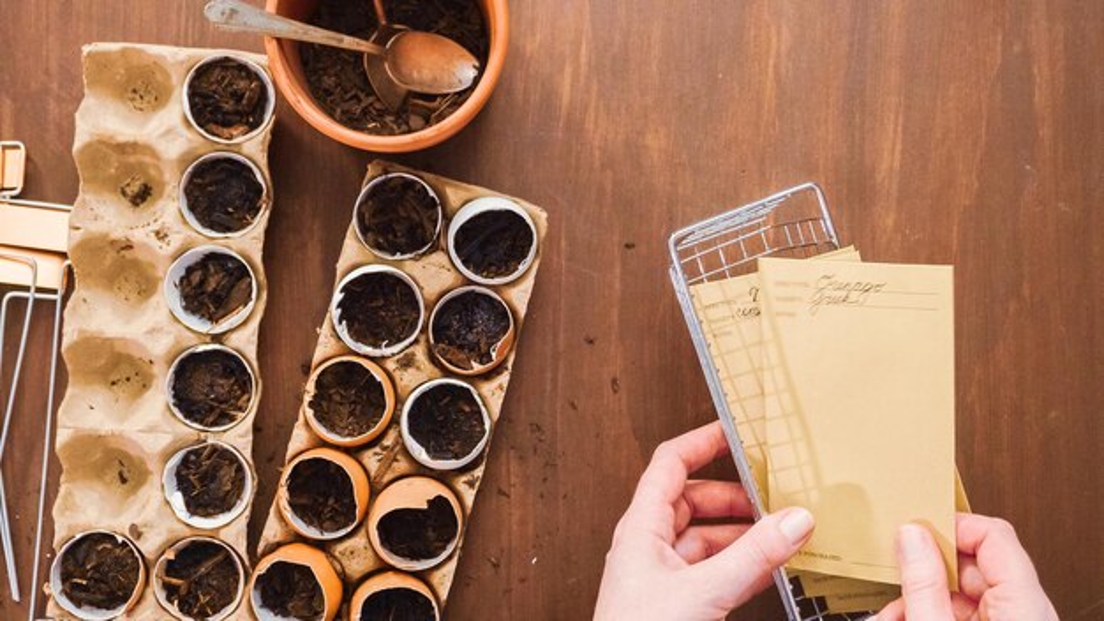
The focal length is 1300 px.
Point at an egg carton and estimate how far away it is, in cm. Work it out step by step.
Position in the image: (406, 380)
Edge pixels: (346, 598), (466, 186)
Span in pixels = √((466 − 346)² + (598 − 186)²) = 429 px
Physical span ≈ 21.2 cm
Depth = focal length × physical span / span in pixels = 1300 × 21.2 / 429 = 64.2 cm
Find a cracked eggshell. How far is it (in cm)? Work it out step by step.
Position in the image: (346, 332)
Edge pixels: (372, 263), (376, 357)
Span in pixels = √((376 − 372)² + (357 − 263)²) = 94 px
Physical span ≈ 4.6 cm
Depth = focal length × physical span / span in pixels = 1300 × 4.6 / 94 = 63.6 cm
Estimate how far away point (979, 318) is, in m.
0.656
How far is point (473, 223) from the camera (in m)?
0.648
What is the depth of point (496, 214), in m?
0.645
